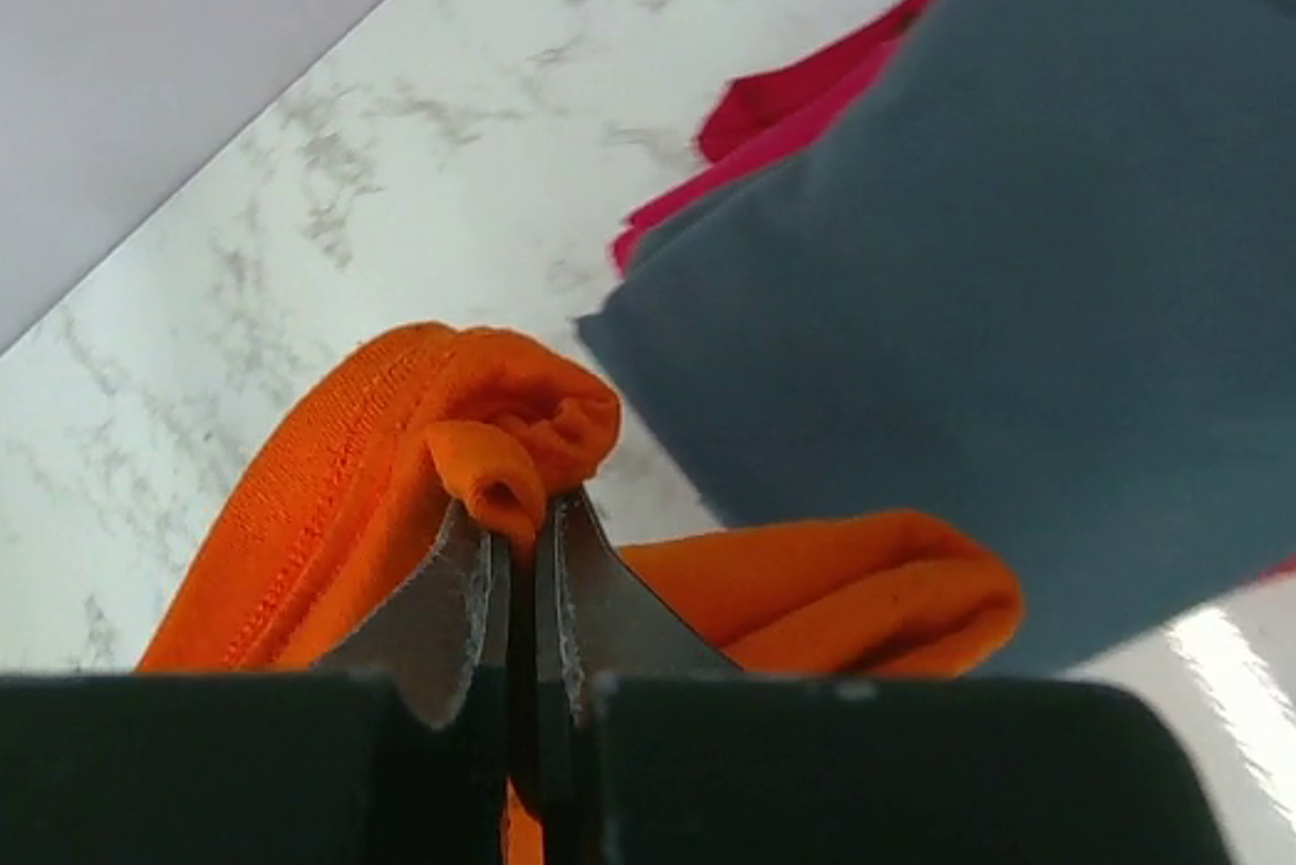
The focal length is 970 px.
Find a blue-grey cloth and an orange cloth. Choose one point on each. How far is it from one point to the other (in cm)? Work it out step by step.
Blue-grey cloth: pixel (1027, 311), depth: about 30.0 cm
Orange cloth: pixel (437, 415), depth: about 14.7 cm
Gap in the image plane: about 16.8 cm
Depth gap = 30.0 - 14.7 = 15.3 cm
Straight-line distance = sqrt(gap in the image plane^2 + depth gap^2) = sqrt(16.8^2 + 15.3^2) = 22.7 cm
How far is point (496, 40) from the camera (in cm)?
55.1
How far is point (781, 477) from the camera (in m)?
0.340
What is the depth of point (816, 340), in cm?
33.8
